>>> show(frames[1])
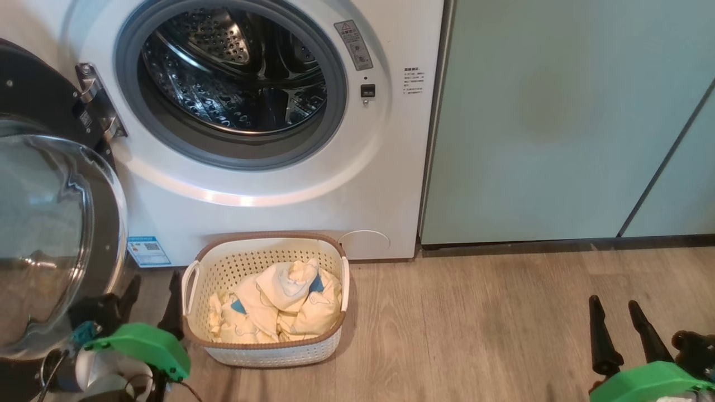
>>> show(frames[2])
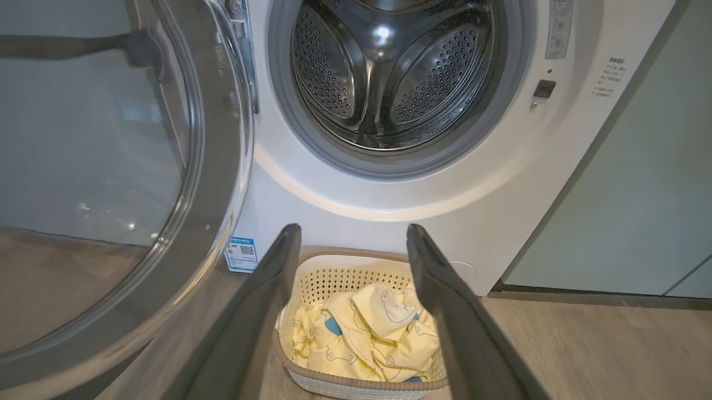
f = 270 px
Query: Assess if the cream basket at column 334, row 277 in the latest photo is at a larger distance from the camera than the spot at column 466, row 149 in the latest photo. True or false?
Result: True.
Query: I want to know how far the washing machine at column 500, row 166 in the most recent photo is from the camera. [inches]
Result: 16.3 inches.
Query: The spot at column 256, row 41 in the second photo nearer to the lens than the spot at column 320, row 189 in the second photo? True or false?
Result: True.
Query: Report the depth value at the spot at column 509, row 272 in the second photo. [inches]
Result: 21.8 inches.
